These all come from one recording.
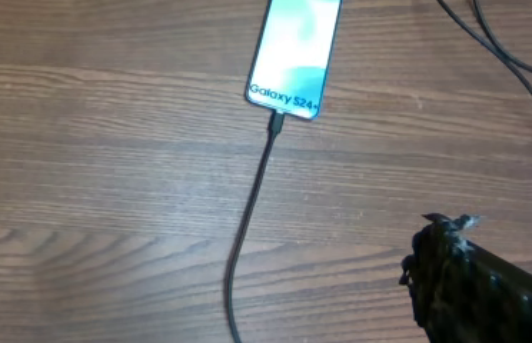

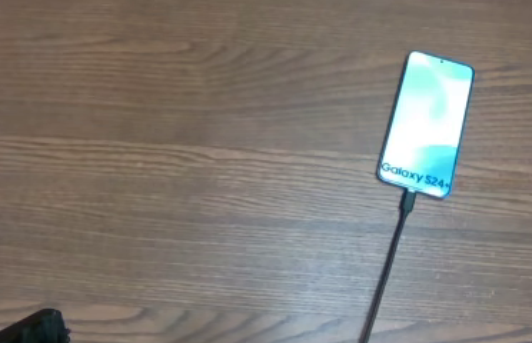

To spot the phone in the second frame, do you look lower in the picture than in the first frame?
yes
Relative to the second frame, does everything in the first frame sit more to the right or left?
left
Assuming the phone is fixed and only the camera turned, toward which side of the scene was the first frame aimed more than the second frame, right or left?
right
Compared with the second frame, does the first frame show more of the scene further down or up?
down
